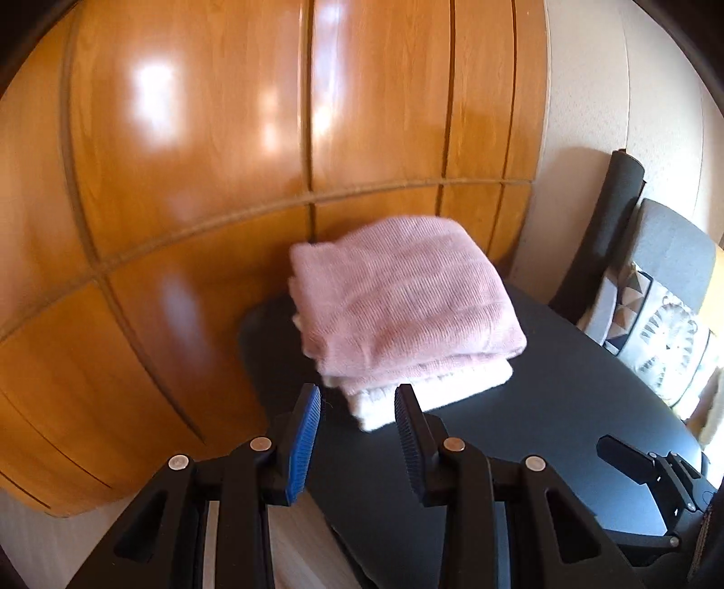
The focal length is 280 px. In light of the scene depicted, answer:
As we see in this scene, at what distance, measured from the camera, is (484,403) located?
0.306m

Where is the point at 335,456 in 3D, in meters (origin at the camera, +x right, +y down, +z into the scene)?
(-0.021, 0.141, 0.259)

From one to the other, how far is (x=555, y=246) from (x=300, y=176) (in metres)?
1.122

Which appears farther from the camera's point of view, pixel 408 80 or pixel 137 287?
pixel 408 80

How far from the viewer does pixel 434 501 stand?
0.207ft

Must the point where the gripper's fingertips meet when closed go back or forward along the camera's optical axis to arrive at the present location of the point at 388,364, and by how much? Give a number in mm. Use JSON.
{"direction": "forward", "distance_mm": 121}

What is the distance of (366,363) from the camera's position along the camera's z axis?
0.801ft

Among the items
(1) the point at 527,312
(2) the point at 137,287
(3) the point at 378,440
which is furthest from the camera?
(1) the point at 527,312

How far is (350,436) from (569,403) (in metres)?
0.303

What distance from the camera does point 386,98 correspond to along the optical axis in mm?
398

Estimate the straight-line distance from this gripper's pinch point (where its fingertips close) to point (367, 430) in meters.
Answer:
0.159

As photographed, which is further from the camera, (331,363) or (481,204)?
(481,204)

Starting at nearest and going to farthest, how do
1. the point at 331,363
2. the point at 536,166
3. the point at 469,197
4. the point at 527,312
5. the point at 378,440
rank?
the point at 331,363
the point at 378,440
the point at 527,312
the point at 469,197
the point at 536,166

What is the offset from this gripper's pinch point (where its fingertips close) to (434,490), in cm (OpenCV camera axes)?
(2.1, 1.1, -6.8)

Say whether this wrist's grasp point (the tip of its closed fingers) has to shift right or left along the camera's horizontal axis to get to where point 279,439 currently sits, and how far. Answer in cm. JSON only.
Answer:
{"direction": "left", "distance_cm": 2.4}

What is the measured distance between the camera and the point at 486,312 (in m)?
0.293

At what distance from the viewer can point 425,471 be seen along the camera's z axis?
6.8 cm

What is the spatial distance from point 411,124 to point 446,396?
50.5 cm

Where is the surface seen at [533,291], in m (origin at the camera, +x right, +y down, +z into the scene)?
(0.846, -0.124, 1.147)

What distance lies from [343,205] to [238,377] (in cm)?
40.5

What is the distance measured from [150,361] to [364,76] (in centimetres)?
61.5

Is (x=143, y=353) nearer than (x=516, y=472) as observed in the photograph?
No

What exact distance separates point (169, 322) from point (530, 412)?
54.3 centimetres

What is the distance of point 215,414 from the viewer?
55.9 centimetres

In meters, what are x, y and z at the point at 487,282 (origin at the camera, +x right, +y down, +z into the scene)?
(0.159, -0.042, 0.313)

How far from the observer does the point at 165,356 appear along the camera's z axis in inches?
15.93

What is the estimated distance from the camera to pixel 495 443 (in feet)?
0.867
